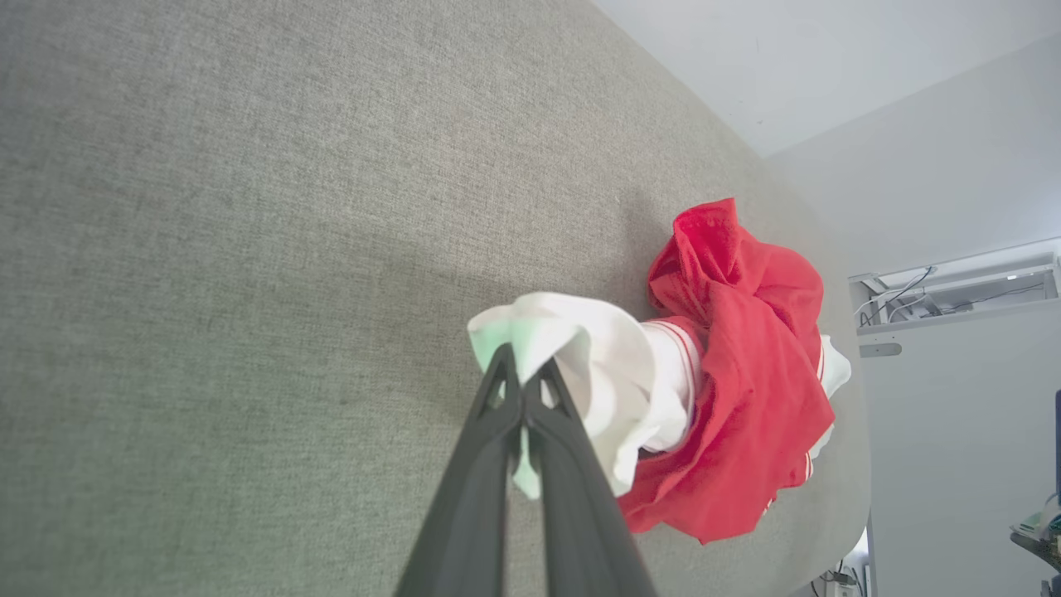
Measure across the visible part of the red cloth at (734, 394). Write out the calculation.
Physical span ≈ 17.1 cm
Edges: (715, 539), (755, 239)
Apparent span = √((755 - 715)² + (539 - 239)²) = 303 px
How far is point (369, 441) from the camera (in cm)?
15.2
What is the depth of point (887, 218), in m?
1.061
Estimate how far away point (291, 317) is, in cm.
14.2
